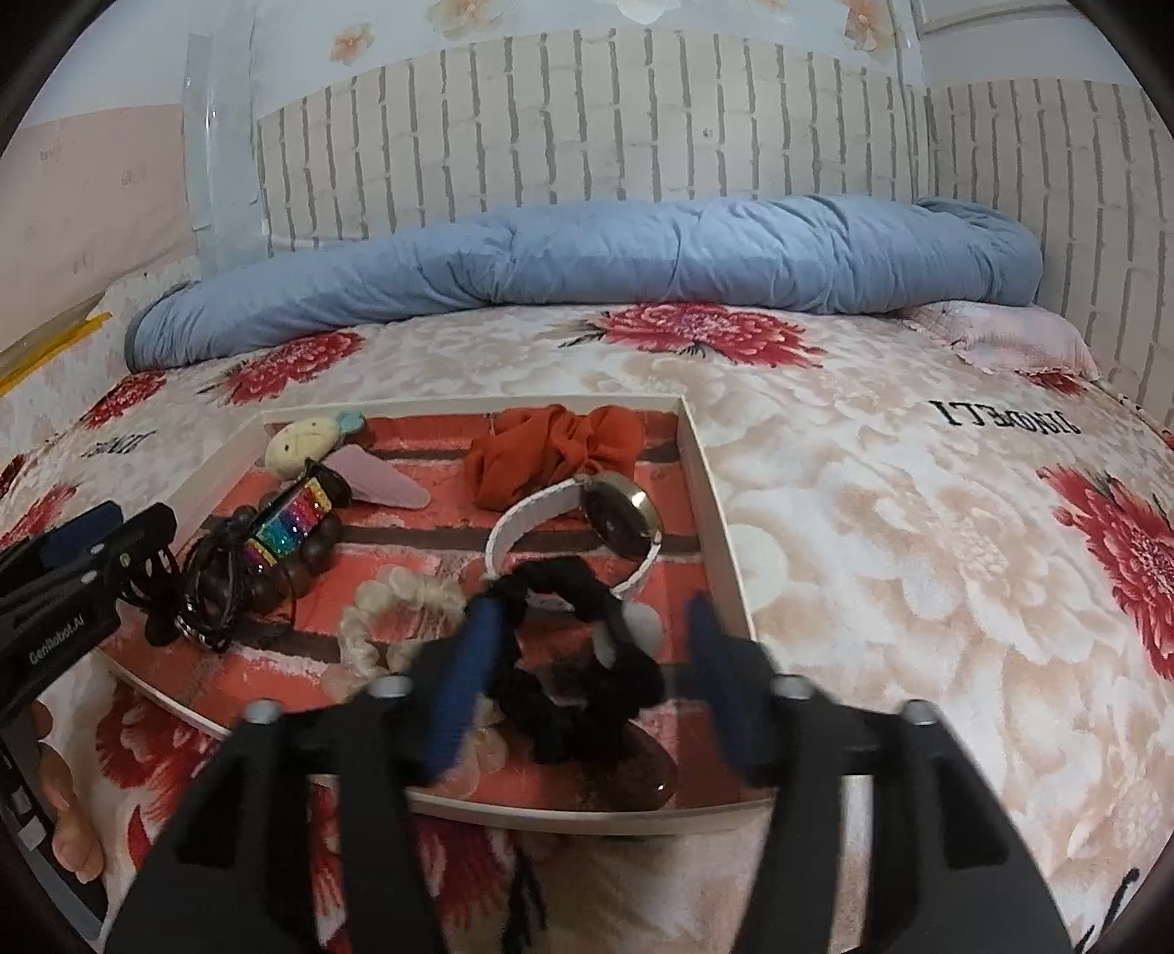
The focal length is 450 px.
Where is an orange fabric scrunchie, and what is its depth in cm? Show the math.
Location: (536, 448)
Endpoints: (463, 470), (642, 426)
Span in the image = sqrt((642 - 463)^2 + (470 - 426)^2) = 184 px
True span: about 9.9 cm
Depth = focal length * true span / span in the image = 450 * 9.9 / 184 = 24.2 cm
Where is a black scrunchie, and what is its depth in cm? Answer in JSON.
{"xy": [588, 733], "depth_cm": 12.3}
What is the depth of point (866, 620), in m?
0.16
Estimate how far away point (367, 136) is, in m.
0.78
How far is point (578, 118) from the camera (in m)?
0.78
